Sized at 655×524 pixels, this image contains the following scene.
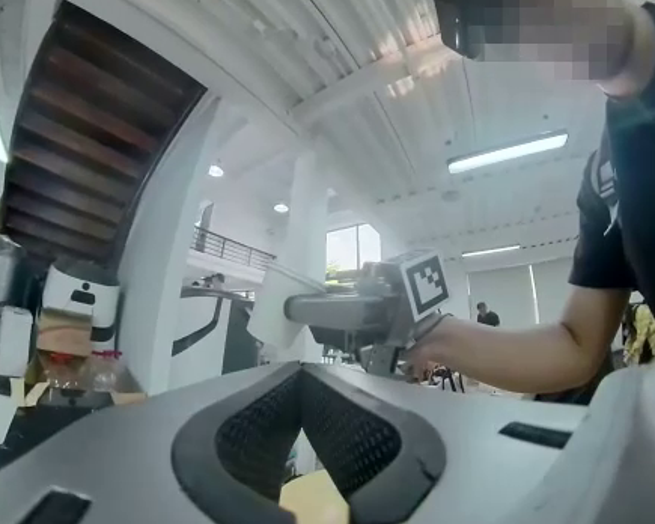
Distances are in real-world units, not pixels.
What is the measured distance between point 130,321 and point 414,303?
1728 millimetres

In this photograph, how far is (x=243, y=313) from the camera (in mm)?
1554

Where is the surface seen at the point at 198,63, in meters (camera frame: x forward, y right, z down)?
(1.030, -0.802, -1.262)

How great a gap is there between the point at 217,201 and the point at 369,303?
8.13m

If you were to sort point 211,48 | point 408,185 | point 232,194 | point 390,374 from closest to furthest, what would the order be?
point 390,374, point 211,48, point 408,185, point 232,194

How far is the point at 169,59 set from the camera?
3.117ft

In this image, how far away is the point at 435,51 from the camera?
1.06 metres

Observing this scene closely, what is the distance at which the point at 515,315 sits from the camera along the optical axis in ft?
15.61

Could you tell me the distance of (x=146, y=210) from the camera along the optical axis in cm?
171.3

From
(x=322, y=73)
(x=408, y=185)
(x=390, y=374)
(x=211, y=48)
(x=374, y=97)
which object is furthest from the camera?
(x=408, y=185)

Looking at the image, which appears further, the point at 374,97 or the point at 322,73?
the point at 374,97

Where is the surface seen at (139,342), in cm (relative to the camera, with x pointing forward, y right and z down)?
(99.3, -101.4, 45.9)

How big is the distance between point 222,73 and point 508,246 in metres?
5.39

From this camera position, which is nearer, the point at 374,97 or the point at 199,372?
the point at 199,372

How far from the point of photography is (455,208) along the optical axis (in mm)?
3308

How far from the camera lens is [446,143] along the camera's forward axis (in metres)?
2.06

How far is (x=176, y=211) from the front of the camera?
42.90 inches

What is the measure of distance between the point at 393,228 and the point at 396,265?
3845 millimetres

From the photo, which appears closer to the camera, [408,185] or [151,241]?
[151,241]

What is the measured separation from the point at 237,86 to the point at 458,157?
1.91m

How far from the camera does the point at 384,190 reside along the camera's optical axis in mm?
2921

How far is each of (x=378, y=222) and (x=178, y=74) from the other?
291.9 centimetres

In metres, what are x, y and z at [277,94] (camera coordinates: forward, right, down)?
(1.483, -0.362, -1.291)
